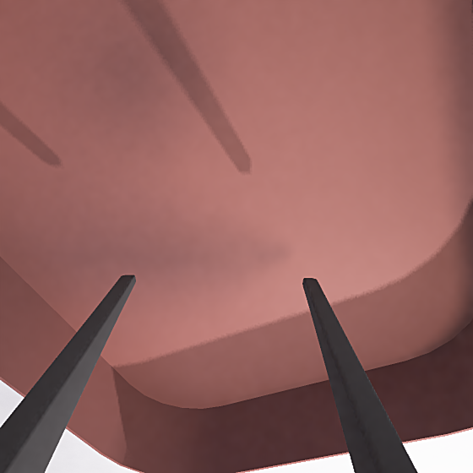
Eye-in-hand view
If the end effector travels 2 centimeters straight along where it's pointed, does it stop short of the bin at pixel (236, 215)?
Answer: Yes.
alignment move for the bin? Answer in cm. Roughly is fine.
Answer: 1 centimeter to the right; 2 centimeters up.
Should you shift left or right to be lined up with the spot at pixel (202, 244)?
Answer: Left.
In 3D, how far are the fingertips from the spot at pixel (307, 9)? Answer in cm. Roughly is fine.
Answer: 13 centimeters.
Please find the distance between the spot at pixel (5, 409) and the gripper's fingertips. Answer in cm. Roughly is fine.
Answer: 30 centimeters.
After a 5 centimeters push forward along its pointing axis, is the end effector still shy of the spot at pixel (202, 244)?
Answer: No.
